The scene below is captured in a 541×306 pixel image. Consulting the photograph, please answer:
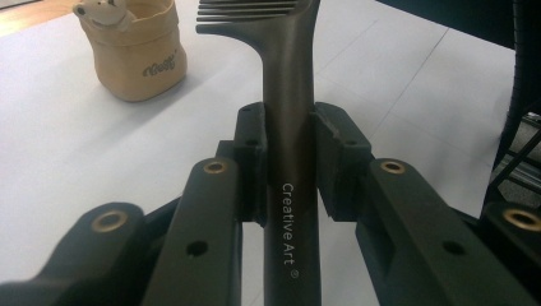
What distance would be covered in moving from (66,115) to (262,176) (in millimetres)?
253

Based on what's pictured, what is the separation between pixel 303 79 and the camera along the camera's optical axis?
3.67 inches

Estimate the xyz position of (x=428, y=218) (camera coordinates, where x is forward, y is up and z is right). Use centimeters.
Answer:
(6.0, -1.4, 3.5)

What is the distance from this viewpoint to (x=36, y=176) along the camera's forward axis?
21.3 centimetres

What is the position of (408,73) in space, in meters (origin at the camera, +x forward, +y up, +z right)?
(0.344, 0.100, 0.173)

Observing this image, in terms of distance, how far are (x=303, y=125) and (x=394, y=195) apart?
3.8cm

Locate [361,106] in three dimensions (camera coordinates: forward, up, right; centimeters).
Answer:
(29.9, 5.1, 9.8)

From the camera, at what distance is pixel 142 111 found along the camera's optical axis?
26.4cm

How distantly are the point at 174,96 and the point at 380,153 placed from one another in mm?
210

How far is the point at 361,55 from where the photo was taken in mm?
358

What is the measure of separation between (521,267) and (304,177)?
57 millimetres

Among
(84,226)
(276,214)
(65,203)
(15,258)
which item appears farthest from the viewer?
(65,203)

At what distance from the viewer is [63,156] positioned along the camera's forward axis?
8.88 inches

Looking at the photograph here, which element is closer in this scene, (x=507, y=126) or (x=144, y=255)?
(x=144, y=255)

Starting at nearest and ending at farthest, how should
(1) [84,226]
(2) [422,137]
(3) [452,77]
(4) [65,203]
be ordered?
(1) [84,226] → (4) [65,203] → (2) [422,137] → (3) [452,77]

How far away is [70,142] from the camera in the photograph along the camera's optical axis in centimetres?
23.5

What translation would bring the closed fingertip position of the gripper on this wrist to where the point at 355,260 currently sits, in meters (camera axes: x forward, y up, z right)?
(0.090, -0.082, 0.056)

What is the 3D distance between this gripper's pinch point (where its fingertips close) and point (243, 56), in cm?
25.2

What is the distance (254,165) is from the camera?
0.266 feet

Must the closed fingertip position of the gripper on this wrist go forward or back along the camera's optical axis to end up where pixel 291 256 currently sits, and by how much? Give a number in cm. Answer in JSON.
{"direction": "back", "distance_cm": 1.9}

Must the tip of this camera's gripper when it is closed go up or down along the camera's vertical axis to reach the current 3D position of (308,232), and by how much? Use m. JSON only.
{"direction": "down", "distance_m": 0.031}

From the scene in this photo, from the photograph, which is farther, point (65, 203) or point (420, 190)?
point (65, 203)

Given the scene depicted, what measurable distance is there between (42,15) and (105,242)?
1.553ft

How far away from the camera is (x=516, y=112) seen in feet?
0.91

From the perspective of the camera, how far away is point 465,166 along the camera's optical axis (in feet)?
0.86

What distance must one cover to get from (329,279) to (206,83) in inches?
8.77

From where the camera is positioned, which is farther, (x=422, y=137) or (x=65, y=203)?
(x=422, y=137)
